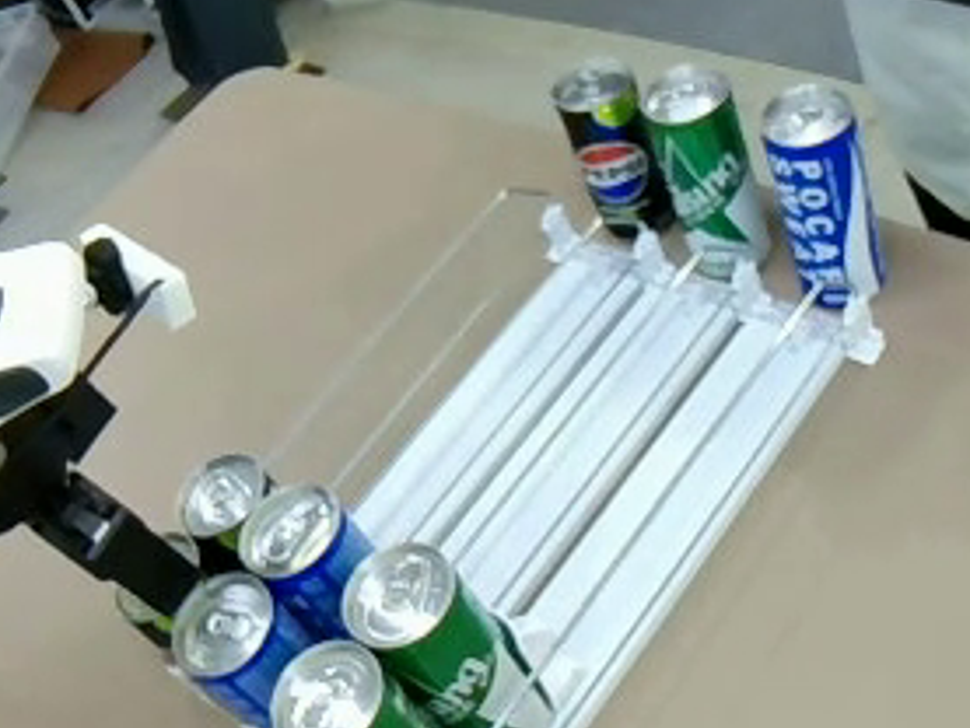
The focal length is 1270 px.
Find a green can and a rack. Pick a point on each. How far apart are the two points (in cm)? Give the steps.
Green can: pixel (411, 607), depth: about 52.0 cm
Rack: pixel (572, 411), depth: about 74.2 cm
Offset across the image: about 10.7 cm
Depth offset = 74.2 - 52.0 = 22.2 cm
Distance = sqrt(offset across the image^2 + depth offset^2) = sqrt(10.7^2 + 22.2^2) = 24.6 cm
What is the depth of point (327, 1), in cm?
290.2
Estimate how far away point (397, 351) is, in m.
0.821
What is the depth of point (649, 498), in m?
0.690
